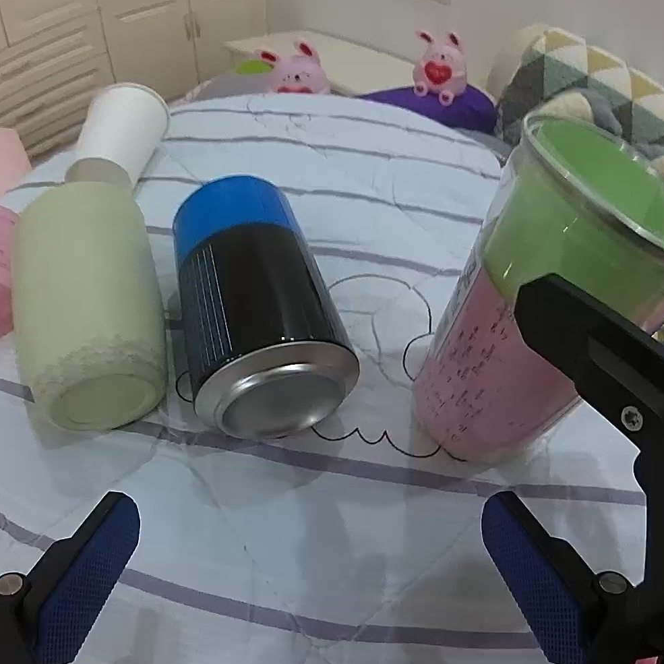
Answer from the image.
Of the blue cap located at 228,201 and the blue-and-black can located at 274,363, the lower depth value goes to the blue-and-black can.
The breadth of the blue-and-black can located at 274,363 is about 5.8 centimetres.
